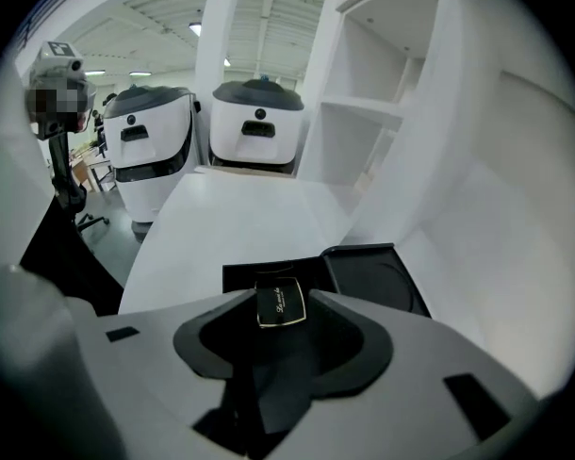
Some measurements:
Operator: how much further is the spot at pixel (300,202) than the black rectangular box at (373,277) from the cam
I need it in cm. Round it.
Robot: About 20 centimetres
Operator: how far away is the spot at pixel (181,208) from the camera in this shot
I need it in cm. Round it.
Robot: About 27 centimetres
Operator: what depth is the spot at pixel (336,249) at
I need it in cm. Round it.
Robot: About 18 centimetres
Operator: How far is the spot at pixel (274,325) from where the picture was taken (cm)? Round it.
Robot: About 15 centimetres
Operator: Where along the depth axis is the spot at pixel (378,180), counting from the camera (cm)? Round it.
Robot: About 16 centimetres
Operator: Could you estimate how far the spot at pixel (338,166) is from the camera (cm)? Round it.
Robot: About 42 centimetres
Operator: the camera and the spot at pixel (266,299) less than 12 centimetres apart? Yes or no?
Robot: No
